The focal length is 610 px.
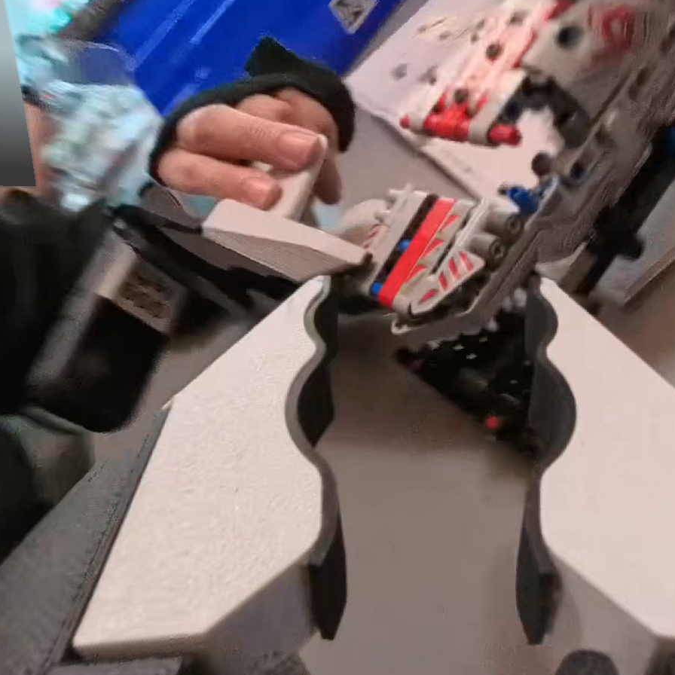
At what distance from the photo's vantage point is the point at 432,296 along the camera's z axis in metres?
0.168

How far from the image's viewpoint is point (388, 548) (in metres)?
0.218

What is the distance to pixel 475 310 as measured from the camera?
0.536 ft

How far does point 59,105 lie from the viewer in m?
1.020

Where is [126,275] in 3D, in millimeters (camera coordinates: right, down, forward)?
(-94, -30, 309)

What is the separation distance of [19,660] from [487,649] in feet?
0.465

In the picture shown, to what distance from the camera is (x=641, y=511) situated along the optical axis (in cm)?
7.1

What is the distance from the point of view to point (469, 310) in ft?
0.540

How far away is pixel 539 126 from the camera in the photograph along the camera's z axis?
0.285 m

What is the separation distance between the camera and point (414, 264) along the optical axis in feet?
0.589

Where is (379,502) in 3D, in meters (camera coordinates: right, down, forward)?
(0.020, 0.063, 0.233)

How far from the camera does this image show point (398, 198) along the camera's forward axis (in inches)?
8.02

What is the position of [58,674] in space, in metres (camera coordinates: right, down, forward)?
(-0.026, 0.033, 0.064)
